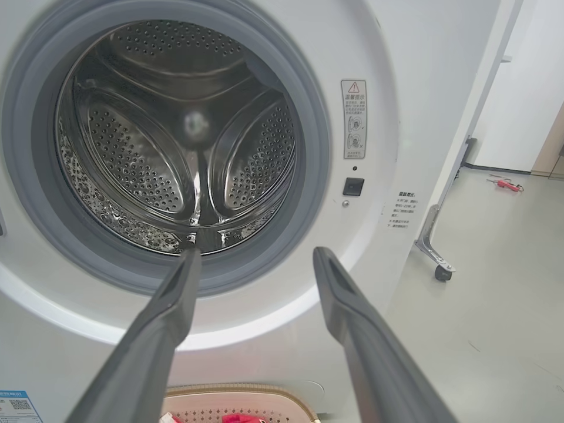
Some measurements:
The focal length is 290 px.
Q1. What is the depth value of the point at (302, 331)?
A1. 42.9 cm

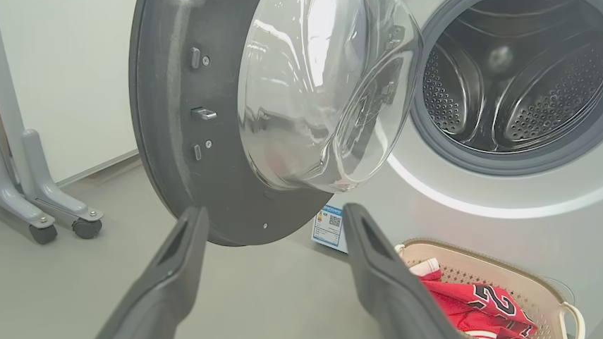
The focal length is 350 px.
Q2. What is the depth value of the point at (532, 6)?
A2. 55.1 cm

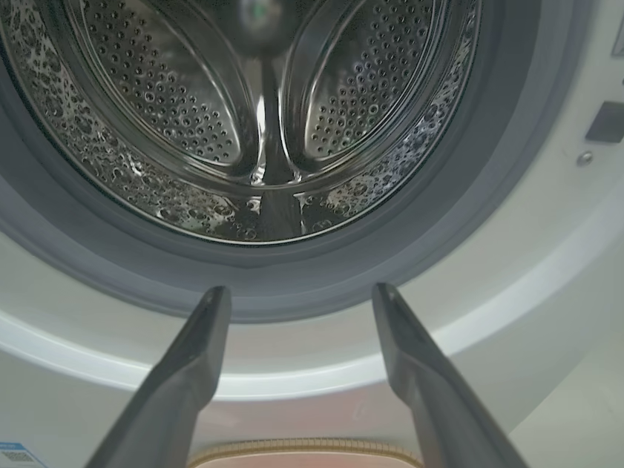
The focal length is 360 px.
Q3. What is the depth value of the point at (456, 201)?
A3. 23.0 cm

